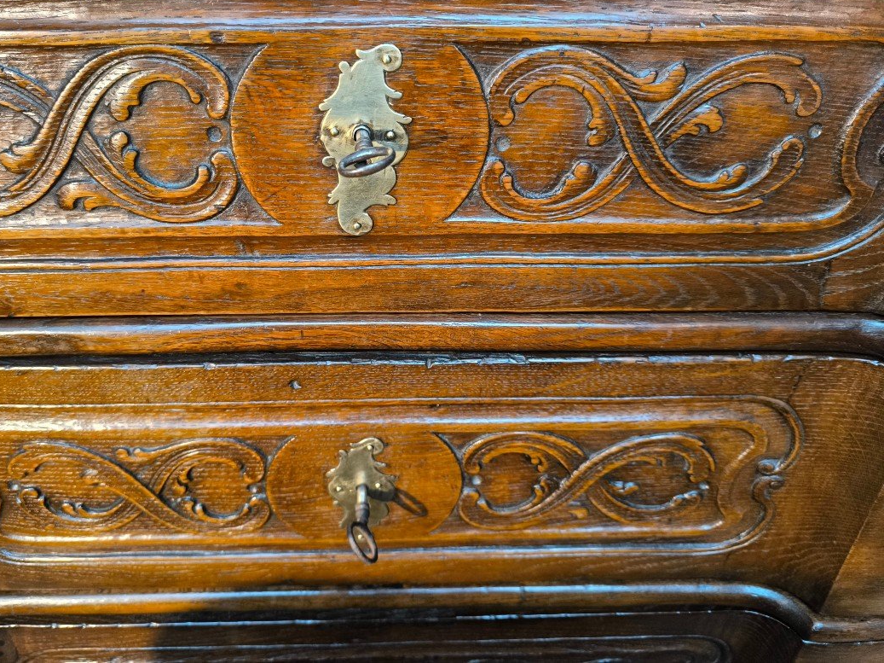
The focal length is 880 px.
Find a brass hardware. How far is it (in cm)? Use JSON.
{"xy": [364, 136], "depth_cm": 57.8}
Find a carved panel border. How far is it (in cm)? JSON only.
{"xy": [234, 469], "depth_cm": 71.1}
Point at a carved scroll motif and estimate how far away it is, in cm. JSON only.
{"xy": [69, 135], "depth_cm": 58.6}
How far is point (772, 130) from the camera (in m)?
0.599
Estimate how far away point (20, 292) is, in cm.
63.7
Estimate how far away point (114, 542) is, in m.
0.737
